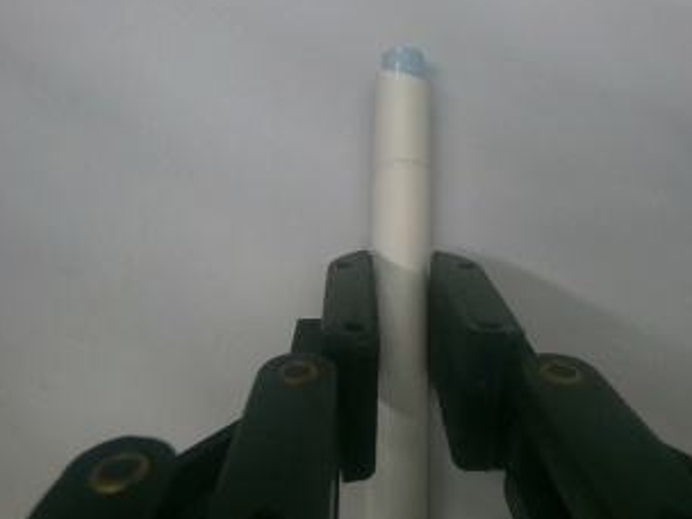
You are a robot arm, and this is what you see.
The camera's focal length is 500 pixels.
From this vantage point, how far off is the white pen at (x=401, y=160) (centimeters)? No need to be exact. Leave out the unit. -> 10
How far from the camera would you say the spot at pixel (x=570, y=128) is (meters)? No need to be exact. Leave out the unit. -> 0.11
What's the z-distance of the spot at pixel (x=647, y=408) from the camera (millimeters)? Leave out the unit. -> 97
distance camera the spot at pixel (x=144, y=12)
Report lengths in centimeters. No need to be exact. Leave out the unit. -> 15
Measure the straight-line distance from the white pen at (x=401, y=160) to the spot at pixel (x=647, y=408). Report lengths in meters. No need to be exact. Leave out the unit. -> 0.07
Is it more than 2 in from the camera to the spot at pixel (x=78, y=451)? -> Yes
